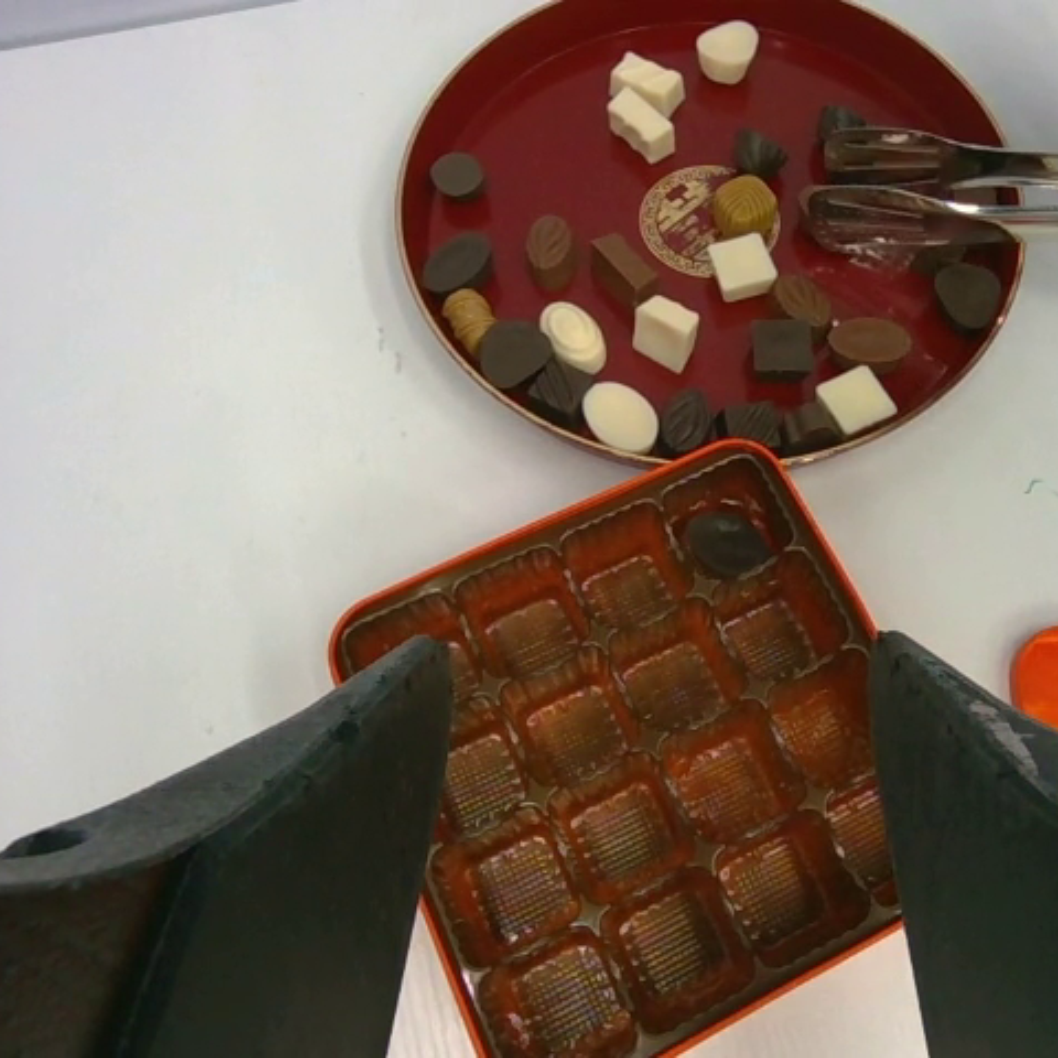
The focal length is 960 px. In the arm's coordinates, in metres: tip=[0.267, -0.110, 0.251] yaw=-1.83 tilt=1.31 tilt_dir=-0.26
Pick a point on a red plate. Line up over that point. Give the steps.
Red plate: pixel (514, 111)
Spot straight below the gripper: (661, 823)
Offset right in the image: about -0.077 m
Offset up in the image: about 0.363 m
Image right, in the arm's axes = (cos(yaw), sin(yaw)) = (cos(-1.83), sin(-1.83)) = (-0.256, -0.967)
Image up, in the arm's axes = (-sin(yaw), cos(yaw)) = (0.967, -0.256)
Move = offset right * image right + offset up * image up = -0.077 * (-0.256, -0.967) + 0.363 * (0.967, -0.256) = (0.371, -0.018) m
New position = tip + move = (0.267, -0.110) + (0.371, -0.018) = (0.638, -0.128) m
Length of the move = sqrt(0.371^2 + (-0.018)^2) = 0.371 m
Lined up before the move (within 0.02 m)? 0.371 >= 0.02, so no
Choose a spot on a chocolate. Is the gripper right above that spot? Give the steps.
Chocolate: pixel (547, 241)
Spot straight below the gripper: (661, 823)
Offset right in the image: about -0.054 m
Offset up in the image: about 0.269 m
Image right, in the arm's axes = (cos(yaw), sin(yaw)) = (cos(-1.83), sin(-1.83)) = (-0.256, -0.967)
Image up, in the arm's axes = (-sin(yaw), cos(yaw)) = (0.967, -0.256)
Move = offset right * image right + offset up * image up = -0.054 * (-0.256, -0.967) + 0.269 * (0.967, -0.256) = (0.274, -0.017) m
New position = tip + move = (0.267, -0.110) + (0.274, -0.017) = (0.541, -0.127) m
Length of the move = sqrt(0.274^2 + (-0.017)^2) = 0.275 m
Lined up (within 0.02 m)? 0.275 >= 0.02, so no
